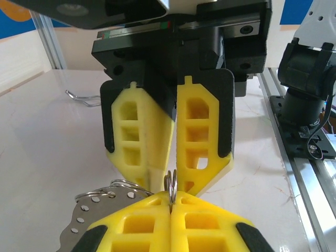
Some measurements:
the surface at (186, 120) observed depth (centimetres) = 9.6
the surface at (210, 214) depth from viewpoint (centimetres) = 7.1
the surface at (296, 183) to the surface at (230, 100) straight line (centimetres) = 26.3
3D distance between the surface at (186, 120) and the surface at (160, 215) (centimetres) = 4.3
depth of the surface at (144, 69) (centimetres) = 11.0
